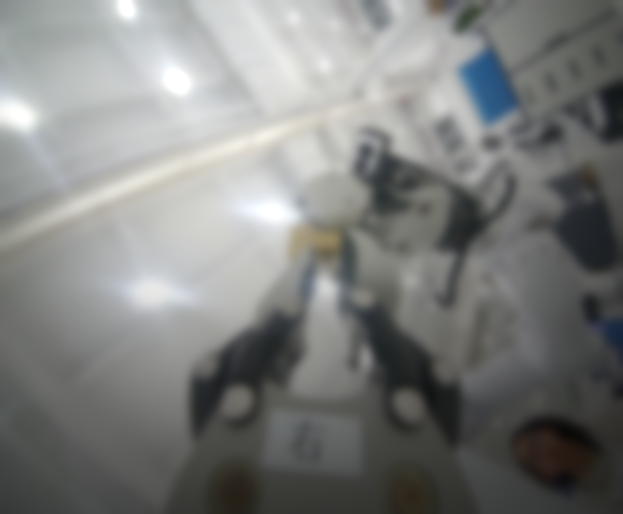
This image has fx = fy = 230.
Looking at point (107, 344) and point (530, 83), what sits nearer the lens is point (530, 83).
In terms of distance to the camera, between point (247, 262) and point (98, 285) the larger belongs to point (247, 262).
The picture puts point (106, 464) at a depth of 2.83 meters.
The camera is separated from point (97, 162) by 3.44 meters.
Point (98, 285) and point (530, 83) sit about 5.26 meters from each other.
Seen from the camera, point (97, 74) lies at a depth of 3.46 meters.
